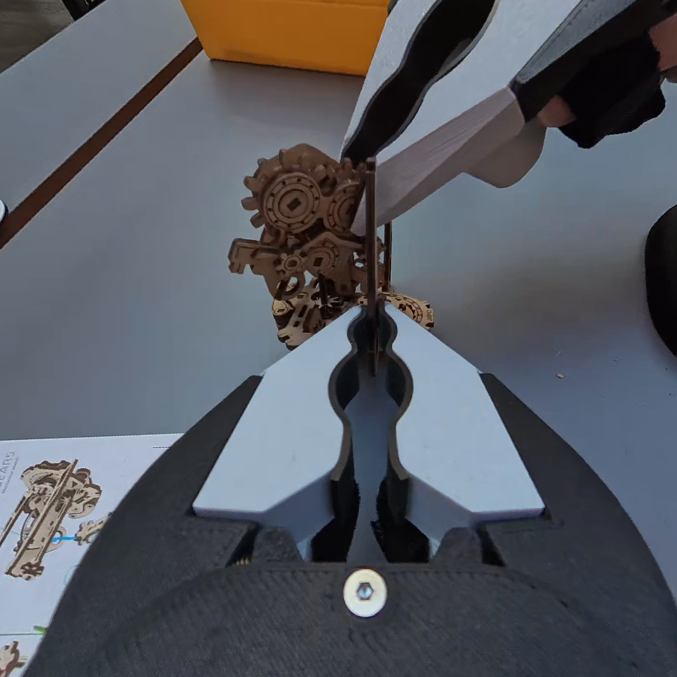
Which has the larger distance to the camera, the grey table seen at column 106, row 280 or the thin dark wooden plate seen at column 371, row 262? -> grey table
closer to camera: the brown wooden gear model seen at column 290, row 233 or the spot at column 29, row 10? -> brown wooden gear model seen at column 290, row 233
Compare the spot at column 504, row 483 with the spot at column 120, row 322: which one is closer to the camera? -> spot at column 504, row 483
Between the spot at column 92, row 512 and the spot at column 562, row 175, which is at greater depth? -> spot at column 562, row 175
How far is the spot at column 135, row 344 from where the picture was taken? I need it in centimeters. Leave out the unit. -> 21.0
